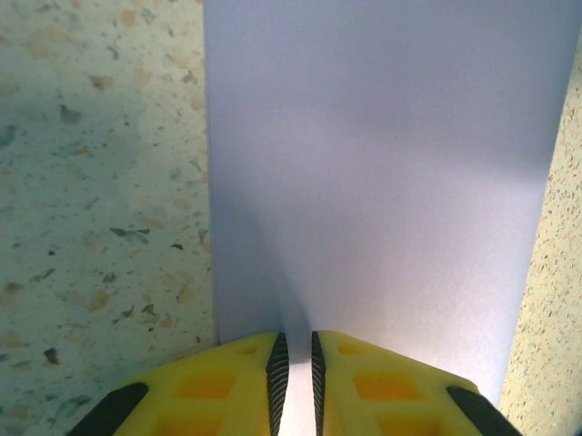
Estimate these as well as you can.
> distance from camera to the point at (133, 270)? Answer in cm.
approx. 6.8 centimetres
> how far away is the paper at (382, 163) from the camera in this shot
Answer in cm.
approx. 9.5 centimetres
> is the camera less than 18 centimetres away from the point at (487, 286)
yes
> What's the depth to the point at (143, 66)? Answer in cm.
approx. 6.1 centimetres
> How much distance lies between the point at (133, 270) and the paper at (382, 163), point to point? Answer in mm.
approx. 66 millimetres
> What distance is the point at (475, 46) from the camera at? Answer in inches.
approx. 4.1 inches
